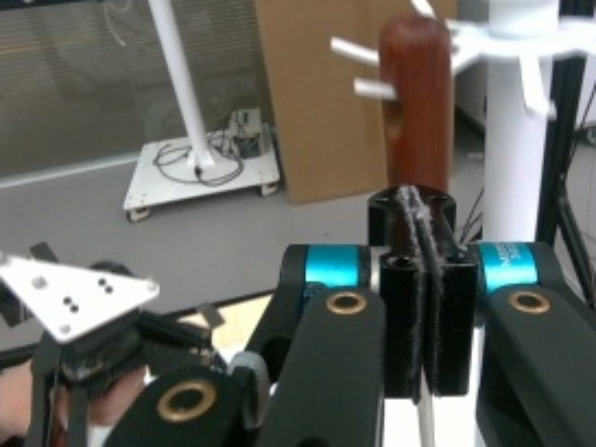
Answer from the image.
I wonder if the surface at (38, 162) is further away from the camera than the surface at (212, 243).
=> Yes.
Does the camera see the surface at (343, 33) at a greater distance than the surface at (110, 81)?
=> No.
Find the depth of the surface at (134, 334).
=> Roughly 1.2 feet.
Range to the surface at (103, 138)?
=> Roughly 8.6 feet.
How far away from the viewer does the surface at (232, 38) sit?
=> Roughly 7.8 feet.
